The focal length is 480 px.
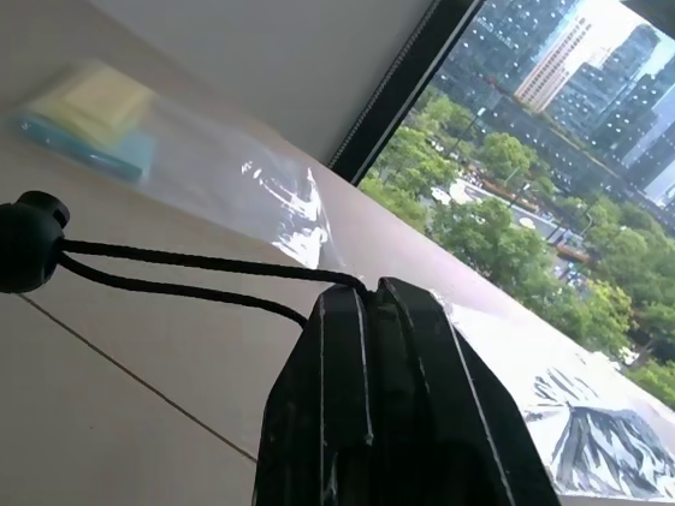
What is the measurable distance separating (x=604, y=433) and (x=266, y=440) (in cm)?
45.1

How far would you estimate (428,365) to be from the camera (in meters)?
0.07

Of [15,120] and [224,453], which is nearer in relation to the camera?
[224,453]

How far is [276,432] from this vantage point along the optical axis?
62 mm

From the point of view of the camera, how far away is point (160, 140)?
37.8cm

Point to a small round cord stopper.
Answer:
(16, 242)

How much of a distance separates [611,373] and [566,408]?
20.4 cm

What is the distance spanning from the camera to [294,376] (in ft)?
0.22

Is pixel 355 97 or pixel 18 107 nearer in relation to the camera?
pixel 18 107

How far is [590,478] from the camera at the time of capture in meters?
0.35

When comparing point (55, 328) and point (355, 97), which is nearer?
point (55, 328)

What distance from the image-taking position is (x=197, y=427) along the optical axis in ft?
0.66

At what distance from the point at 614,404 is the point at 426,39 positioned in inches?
26.10

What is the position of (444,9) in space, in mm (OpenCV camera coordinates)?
(191, -437, 846)

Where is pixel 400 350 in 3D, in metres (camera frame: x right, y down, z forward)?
(0.009, 0.015, 0.073)

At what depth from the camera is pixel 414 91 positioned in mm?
883

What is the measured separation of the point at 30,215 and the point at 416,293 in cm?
7.7

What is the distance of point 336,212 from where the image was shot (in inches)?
19.76
